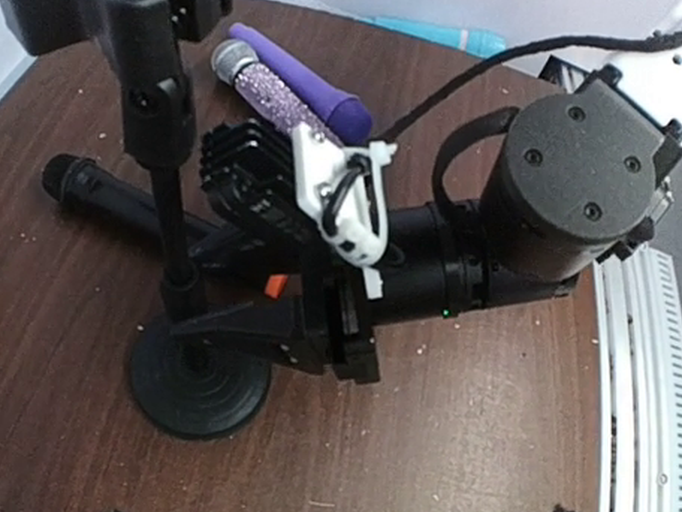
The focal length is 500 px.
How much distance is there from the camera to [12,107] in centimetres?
48.2

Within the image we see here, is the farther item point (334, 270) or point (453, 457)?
point (453, 457)

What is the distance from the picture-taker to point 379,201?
18.8cm

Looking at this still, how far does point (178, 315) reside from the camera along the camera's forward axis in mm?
247

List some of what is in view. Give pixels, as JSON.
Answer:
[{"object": "stand", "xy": [168, 232]}]

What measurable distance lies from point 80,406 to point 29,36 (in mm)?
279

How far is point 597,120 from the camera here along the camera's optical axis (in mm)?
163

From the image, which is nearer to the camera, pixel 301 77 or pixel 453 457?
pixel 453 457

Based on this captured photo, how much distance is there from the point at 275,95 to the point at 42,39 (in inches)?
13.82

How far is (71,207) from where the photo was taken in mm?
406

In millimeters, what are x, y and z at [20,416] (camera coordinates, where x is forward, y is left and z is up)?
(319, 247, -120)

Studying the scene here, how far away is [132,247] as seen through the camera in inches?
16.32

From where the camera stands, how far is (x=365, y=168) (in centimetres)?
18.3

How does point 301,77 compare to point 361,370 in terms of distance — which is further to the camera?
point 301,77

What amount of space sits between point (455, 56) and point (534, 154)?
0.563m

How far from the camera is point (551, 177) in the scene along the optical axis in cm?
15.9

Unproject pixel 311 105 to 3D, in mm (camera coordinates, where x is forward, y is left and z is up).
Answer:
(507, 30, 156)

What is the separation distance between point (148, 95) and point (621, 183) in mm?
160
